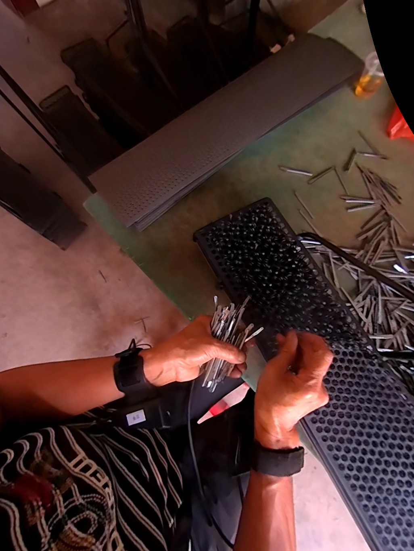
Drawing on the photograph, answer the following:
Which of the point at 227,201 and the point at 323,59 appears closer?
the point at 227,201

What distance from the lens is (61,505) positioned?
0.679ft

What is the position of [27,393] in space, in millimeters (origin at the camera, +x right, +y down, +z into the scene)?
(-200, 131, 274)

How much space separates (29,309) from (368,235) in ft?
3.920

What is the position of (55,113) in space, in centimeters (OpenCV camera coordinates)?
(-69.2, -74.0, 112.5)

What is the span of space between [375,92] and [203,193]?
0.469 metres

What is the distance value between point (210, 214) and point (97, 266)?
755 millimetres

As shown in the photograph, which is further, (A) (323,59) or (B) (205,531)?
(A) (323,59)

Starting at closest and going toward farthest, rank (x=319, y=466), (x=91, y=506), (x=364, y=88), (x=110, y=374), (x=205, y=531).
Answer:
(x=91, y=506) → (x=110, y=374) → (x=205, y=531) → (x=364, y=88) → (x=319, y=466)

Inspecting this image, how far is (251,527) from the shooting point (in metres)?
0.259

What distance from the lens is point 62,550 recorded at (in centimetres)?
18.8

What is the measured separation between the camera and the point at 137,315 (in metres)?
1.030

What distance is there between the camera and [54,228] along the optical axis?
96.8 cm

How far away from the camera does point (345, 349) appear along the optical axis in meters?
0.352

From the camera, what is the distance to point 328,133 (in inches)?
21.42

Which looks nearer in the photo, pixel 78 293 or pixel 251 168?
pixel 251 168

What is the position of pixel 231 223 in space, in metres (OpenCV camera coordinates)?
(0.040, -0.085, 0.400)

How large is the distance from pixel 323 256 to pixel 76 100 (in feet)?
4.083

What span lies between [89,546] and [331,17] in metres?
1.107

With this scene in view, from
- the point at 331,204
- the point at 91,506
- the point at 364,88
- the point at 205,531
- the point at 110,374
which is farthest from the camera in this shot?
the point at 364,88

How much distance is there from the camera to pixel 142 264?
0.466 m

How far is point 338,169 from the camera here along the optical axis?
522 millimetres

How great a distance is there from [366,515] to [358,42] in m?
0.978
